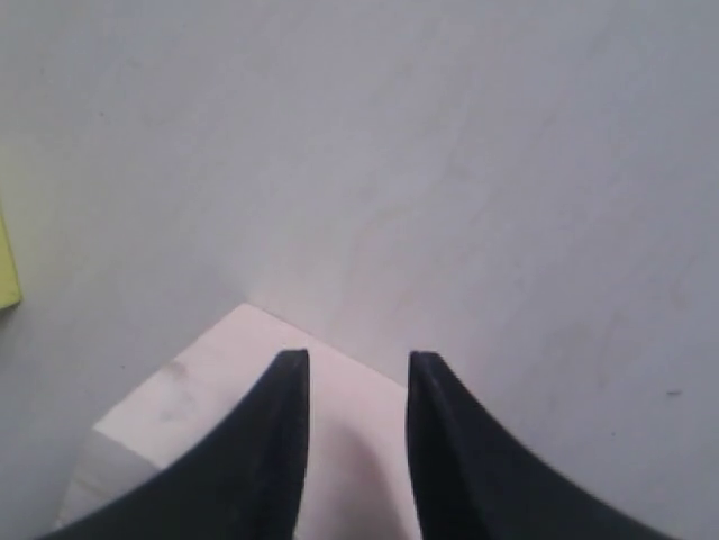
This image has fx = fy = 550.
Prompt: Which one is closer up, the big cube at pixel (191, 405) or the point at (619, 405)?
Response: big cube at pixel (191, 405)

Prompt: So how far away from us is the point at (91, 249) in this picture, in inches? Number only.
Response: 7.7

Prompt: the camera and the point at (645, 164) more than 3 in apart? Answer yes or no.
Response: yes

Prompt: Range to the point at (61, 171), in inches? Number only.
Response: 7.6

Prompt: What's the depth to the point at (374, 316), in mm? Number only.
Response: 181

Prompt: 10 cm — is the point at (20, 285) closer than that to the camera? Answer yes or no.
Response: no

